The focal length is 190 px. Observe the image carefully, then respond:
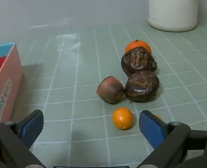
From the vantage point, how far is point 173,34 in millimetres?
395

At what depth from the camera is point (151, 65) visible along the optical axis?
25.8 cm

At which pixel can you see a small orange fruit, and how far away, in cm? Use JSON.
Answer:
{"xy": [122, 117], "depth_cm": 18.6}

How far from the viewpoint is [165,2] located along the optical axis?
1.227ft

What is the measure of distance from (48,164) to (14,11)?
47.0 centimetres

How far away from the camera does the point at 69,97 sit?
24.8 centimetres

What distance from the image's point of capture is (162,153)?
7.4 cm

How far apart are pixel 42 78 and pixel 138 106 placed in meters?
0.158

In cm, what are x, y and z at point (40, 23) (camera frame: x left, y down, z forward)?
(17.6, -16.8, 50.7)

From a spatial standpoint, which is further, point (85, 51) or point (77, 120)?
point (85, 51)

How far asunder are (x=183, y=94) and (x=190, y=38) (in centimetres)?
19.7

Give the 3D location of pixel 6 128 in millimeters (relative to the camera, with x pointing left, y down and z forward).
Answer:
(50, 24, 91)

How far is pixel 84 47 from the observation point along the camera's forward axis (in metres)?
0.384

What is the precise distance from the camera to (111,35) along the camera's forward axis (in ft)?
1.400

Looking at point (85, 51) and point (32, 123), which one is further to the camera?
point (85, 51)

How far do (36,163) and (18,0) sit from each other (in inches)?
20.61

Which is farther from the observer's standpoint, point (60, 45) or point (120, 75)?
point (60, 45)

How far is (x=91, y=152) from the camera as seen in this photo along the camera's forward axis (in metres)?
0.173
